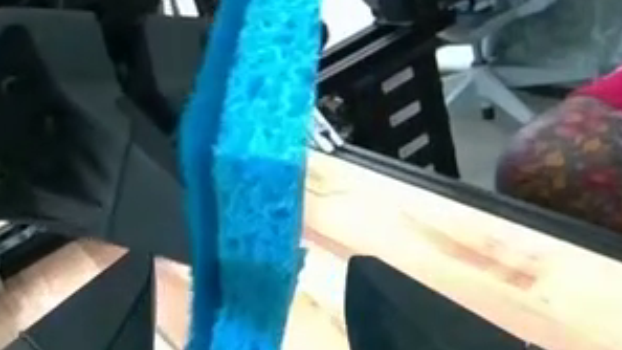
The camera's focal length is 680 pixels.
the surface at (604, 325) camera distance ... 38.8 centimetres.
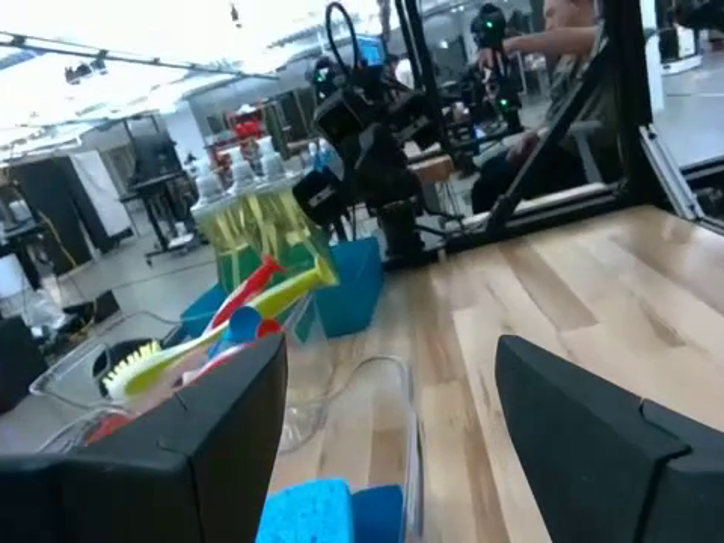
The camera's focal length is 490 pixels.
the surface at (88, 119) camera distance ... 478.5 centimetres.
